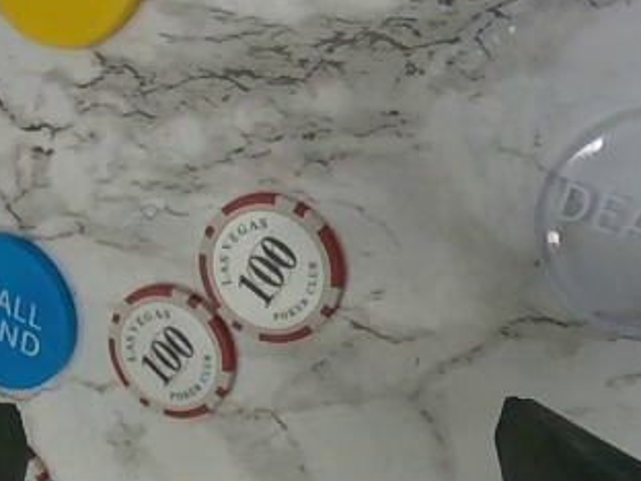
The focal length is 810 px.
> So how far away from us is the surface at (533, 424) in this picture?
0.126 m.
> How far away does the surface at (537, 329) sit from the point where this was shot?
0.194 m.
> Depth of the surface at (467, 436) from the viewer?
0.206 m.
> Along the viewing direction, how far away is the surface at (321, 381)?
0.217 m.
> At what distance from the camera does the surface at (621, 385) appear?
0.190 m.
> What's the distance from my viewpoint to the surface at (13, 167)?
0.235 m.
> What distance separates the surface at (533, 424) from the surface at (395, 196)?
0.084 m.
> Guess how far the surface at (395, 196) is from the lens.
0.198 m.
